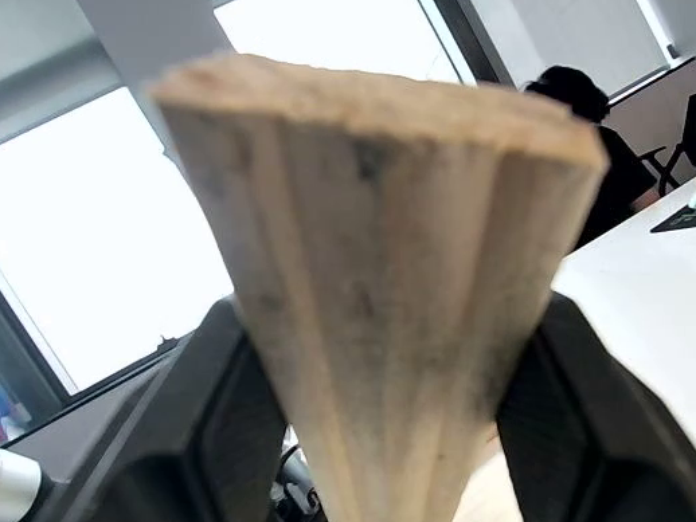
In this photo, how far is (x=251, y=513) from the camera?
69mm

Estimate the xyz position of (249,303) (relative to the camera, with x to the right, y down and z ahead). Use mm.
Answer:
(-15, 6, 62)

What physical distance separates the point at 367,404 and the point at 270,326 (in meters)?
0.022

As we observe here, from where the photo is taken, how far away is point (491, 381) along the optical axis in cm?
6.9

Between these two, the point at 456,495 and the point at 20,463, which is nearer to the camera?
the point at 456,495

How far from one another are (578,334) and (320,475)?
0.062 metres

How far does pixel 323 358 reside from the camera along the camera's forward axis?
6.5cm

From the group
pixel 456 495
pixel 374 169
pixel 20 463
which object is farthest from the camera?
pixel 20 463

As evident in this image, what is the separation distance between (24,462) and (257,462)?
1.543 ft

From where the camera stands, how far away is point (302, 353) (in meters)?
0.065

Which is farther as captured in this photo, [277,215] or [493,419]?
[493,419]

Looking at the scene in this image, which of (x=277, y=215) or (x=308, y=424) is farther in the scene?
(x=308, y=424)

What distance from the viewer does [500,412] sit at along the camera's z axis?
7.7 centimetres

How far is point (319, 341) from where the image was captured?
0.206ft

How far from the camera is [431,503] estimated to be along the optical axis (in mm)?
89

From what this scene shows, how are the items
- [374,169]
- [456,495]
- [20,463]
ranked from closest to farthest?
[374,169] → [456,495] → [20,463]

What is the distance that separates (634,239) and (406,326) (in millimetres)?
860

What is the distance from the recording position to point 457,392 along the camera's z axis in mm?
68

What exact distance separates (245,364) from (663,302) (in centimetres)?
57.6

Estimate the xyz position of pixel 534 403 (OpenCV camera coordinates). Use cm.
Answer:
(3.0, 2.3, 6.2)

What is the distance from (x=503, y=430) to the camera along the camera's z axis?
77 millimetres

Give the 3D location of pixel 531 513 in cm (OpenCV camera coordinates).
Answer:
(3.1, 4.3, 6.6)

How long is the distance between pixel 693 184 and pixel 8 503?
1214mm
